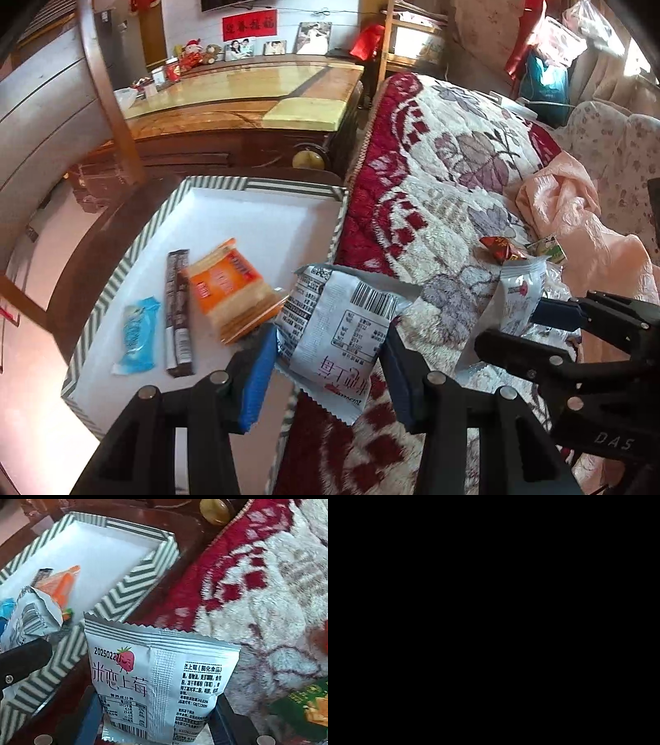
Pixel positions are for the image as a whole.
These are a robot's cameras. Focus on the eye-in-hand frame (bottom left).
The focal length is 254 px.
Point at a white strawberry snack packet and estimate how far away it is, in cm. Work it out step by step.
Position in the image: (159, 681)
Opposite edges: (91, 675), (217, 698)
Apparent size = √((217 - 91)² + (698 - 675)²) = 128 px
True size ≈ 5.4 cm
Distance = focal length × true size / apparent size = 254 × 5.4 / 128 = 10.7 cm
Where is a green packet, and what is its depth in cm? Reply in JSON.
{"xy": [323, 701], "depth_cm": 15.3}
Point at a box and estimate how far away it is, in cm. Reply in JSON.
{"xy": [140, 586], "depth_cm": 26.6}
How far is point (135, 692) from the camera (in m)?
0.104
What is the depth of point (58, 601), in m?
0.276
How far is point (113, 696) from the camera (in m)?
0.109
